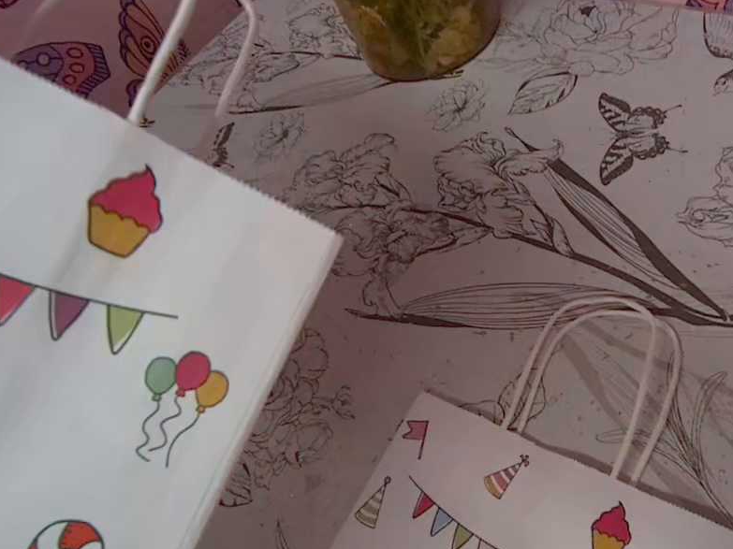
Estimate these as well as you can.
- Work out whether point (634, 483) or point (674, 42) is the more distant one.
= point (674, 42)
- From point (715, 402), how far is point (608, 45) (inches)?
= 13.1
- What's the distance to point (389, 229) from the camera position (inches)?
= 20.0
- At what distance from the camera does point (329, 464) appear (inches)?
= 16.3
- Does the camera see point (608, 45) at a greater distance than point (715, 402)?
= yes
- I'd like the distance from the camera to point (484, 459). (in inches)
= 14.5
